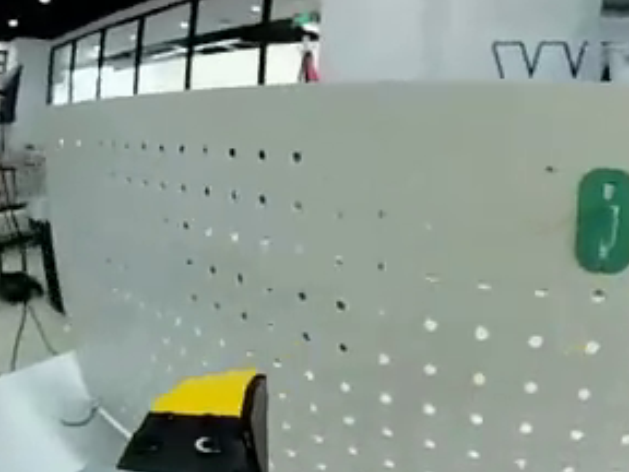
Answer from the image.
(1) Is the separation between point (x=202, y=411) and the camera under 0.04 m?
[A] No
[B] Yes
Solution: A
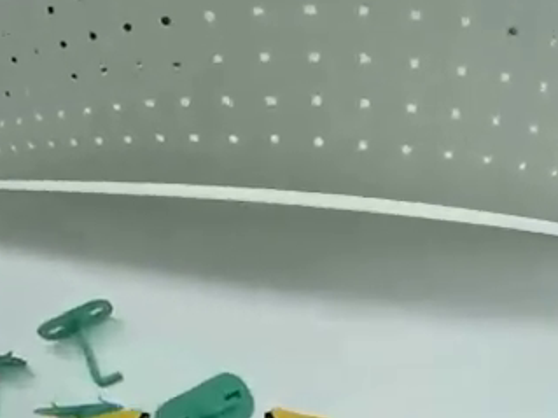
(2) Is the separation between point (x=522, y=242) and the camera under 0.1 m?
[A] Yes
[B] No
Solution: B
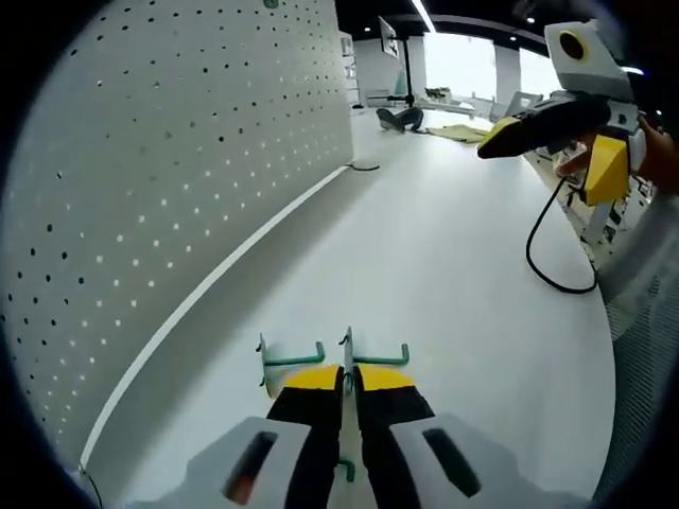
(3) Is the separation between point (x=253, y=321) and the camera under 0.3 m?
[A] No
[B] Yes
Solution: B
